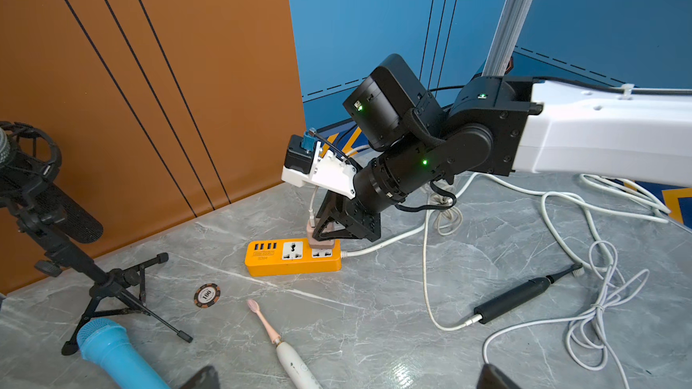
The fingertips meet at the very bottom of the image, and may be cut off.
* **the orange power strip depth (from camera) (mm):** 443
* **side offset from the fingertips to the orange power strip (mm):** left: 124
